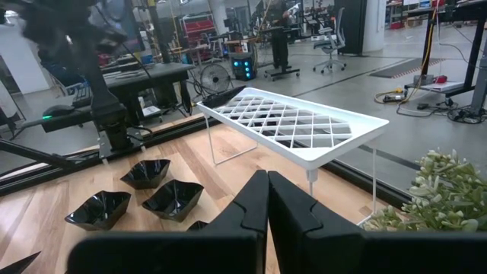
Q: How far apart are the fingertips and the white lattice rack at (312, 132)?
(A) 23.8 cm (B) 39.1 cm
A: A
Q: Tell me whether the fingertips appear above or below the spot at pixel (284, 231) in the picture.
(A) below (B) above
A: B
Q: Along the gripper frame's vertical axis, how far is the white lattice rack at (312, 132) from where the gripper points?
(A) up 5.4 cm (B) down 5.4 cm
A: B
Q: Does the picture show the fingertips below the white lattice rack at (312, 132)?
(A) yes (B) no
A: A
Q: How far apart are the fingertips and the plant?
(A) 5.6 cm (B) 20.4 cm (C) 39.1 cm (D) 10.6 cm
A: D
